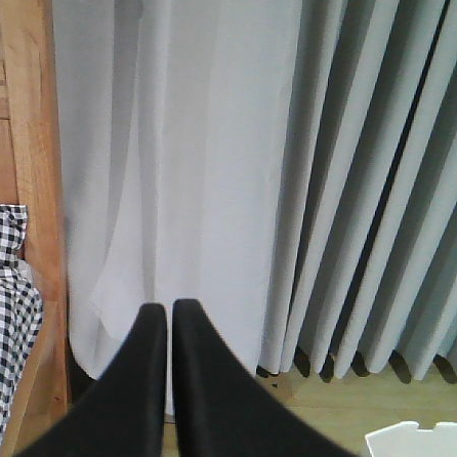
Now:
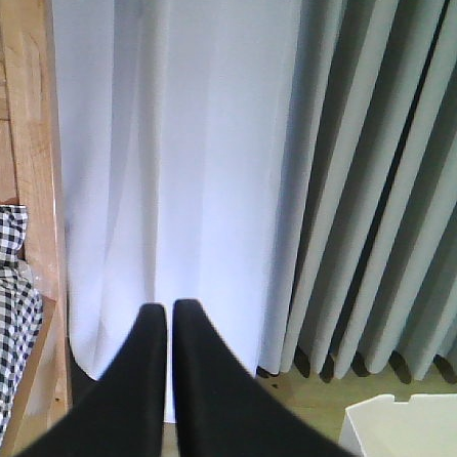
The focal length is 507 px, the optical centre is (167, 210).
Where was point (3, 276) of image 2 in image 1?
[3, 275]
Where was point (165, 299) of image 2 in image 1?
[165, 299]
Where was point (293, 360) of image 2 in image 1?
[293, 359]
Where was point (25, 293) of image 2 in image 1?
[24, 293]
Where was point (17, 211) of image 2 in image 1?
[17, 211]
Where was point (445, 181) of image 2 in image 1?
[445, 182]
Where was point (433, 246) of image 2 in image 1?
[433, 246]
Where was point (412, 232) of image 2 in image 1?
[412, 232]
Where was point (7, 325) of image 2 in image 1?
[7, 325]
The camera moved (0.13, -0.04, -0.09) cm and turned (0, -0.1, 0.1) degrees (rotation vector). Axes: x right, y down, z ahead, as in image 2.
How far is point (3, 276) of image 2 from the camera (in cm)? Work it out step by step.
In image 1: (3, 275)
Lens distortion: small
Corrected for the turn = (3, 275) rotated by (0, 0.1, -0.1) degrees = (4, 275)
Disparity in x = 4 - 3 = 1 px, too small to triangulate
Estimated depth ≈ 81.0 cm
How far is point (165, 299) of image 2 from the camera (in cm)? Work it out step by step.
In image 1: (165, 299)
Lens distortion: small
Corrected for the turn = (165, 299) rotated by (0, 0.1, -0.1) degrees = (166, 299)
Disparity in x = 166 - 165 = 1 px, too small to triangulate
Estimated depth ≈ 103.9 cm
